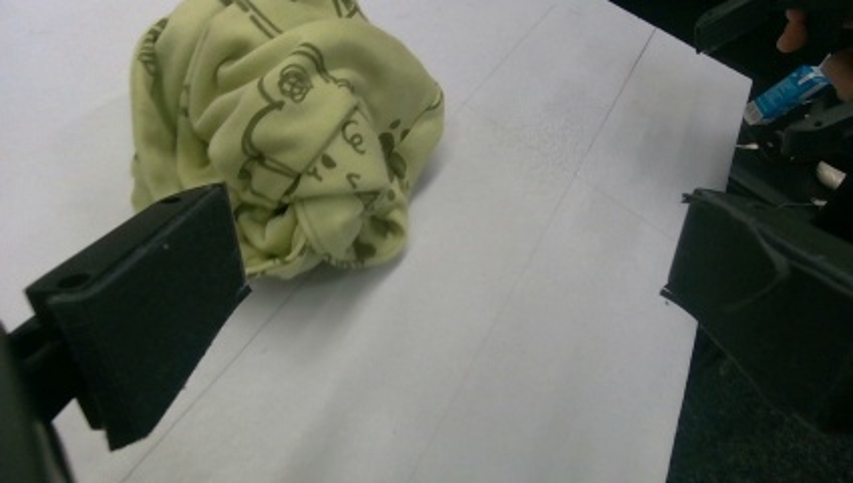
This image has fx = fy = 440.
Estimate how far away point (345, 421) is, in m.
0.187
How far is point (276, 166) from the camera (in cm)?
16.1
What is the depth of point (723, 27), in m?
0.270
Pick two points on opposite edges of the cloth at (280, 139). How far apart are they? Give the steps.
Physical size ~ 14.5 cm
Edges: (133, 139), (439, 139)
Size in the image = 439 - 133 = 306 px
